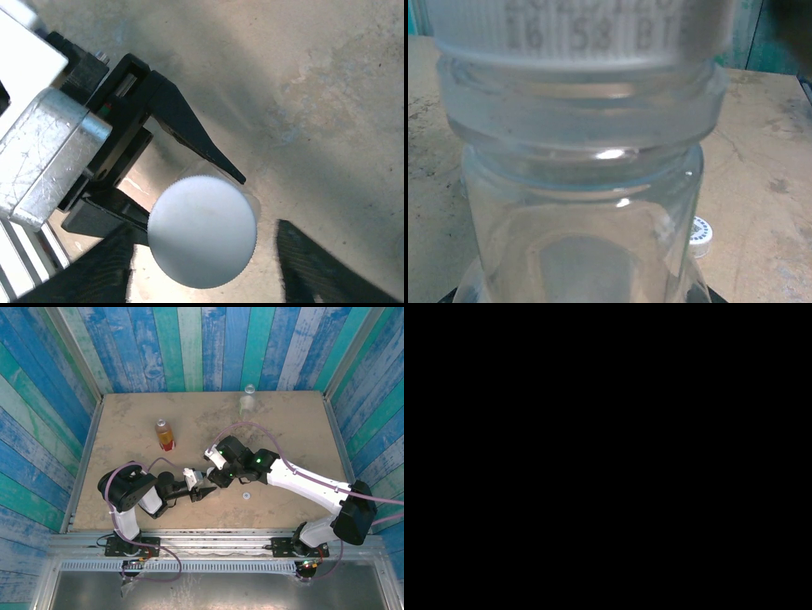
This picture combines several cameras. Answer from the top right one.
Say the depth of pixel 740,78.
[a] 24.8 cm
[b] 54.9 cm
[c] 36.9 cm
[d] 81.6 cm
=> b
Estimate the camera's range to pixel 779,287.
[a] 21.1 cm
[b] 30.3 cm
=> a
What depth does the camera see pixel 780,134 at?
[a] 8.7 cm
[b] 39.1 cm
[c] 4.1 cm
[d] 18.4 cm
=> b
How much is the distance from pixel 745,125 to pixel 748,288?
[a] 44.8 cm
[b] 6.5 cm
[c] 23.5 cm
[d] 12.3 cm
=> c
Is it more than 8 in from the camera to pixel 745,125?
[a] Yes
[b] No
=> a
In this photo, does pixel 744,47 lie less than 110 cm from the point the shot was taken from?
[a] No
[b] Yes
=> b
